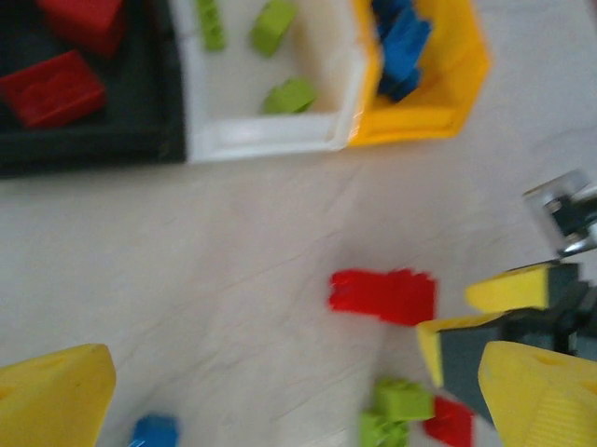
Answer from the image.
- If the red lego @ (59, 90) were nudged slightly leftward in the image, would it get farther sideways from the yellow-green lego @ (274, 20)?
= yes
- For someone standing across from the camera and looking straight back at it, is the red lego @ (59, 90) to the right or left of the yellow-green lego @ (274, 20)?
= right
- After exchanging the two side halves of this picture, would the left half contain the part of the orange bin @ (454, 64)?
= yes
